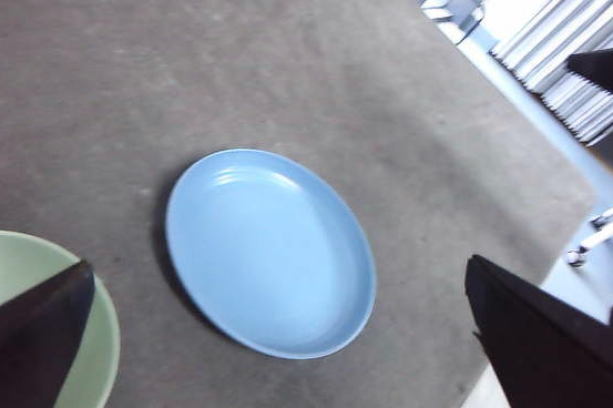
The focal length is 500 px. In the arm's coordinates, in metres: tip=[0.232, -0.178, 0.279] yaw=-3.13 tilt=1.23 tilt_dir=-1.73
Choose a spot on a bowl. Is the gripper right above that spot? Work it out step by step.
Bowl: at (2, 268)
Spot straight below the gripper: below the image
Offset right in the image ~ -0.090 m
Offset up in the image ~ 0.110 m
Image right, in the arm's axes = (cos(yaw), sin(yaw)) = (cos(-3.13), sin(-3.13)) = (-1.000, -0.012)
Image up, in the arm's axes = (-sin(yaw), cos(yaw)) = (0.012, -1.000)
Move = offset right * image right + offset up * image up = -0.090 * (-1.000, -0.012) + 0.110 * (0.012, -1.000) = (0.091, -0.109) m
Goal = tip + move = (0.232, -0.178) + (0.091, -0.109) = (0.323, -0.287) m
Distance to move = sqrt(0.091**2 + (-0.109)**2) = 0.142 m
Lined up (within 0.02 m)? 0.142 >= 0.02, so no
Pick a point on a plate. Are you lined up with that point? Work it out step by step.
Plate: at (271, 252)
Spot straight below the gripper: below the image
Offset right in the image ~ 0.102 m
Offset up in the image ~ 0.202 m
Image right, in the arm's axes = (cos(yaw), sin(yaw)) = (cos(-3.13), sin(-3.13)) = (-1.000, -0.012)
Image up, in the arm's axes = (-sin(yaw), cos(yaw)) = (0.012, -1.000)
Move = offset right * image right + offset up * image up = 0.102 * (-1.000, -0.012) + 0.202 * (0.012, -1.000) = (-0.100, -0.203) m
Goal = tip + move = (0.232, -0.178) + (-0.100, -0.203) = (0.132, -0.381) m
Distance to move = sqrt((-0.100)**2 + (-0.203)**2) = 0.226 m
Lined up (within 0.02 m)? 0.226 >= 0.02, so no
